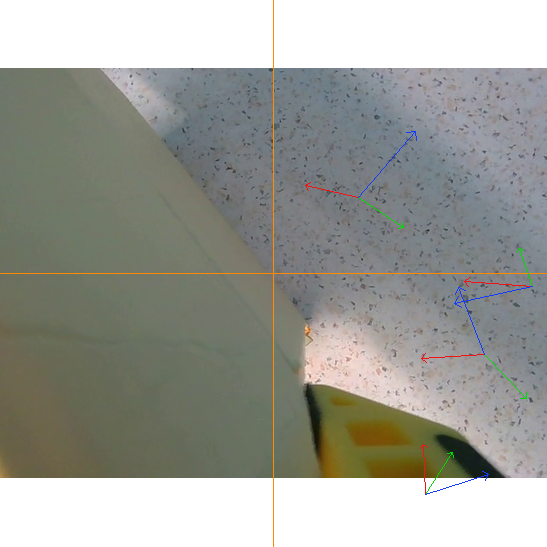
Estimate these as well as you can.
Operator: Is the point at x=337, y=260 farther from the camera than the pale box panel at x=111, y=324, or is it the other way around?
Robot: point at x=337, y=260
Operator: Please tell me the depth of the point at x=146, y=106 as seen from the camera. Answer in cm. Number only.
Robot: 21.6
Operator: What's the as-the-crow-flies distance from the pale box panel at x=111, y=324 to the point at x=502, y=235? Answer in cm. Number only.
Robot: 21.2
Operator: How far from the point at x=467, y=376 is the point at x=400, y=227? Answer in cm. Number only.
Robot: 9.3
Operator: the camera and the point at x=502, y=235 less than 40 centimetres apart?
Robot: yes
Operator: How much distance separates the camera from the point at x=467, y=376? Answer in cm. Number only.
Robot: 18.7
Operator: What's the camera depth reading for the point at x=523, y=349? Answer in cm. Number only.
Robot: 18.7
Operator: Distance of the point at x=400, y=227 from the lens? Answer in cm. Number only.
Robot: 19.8
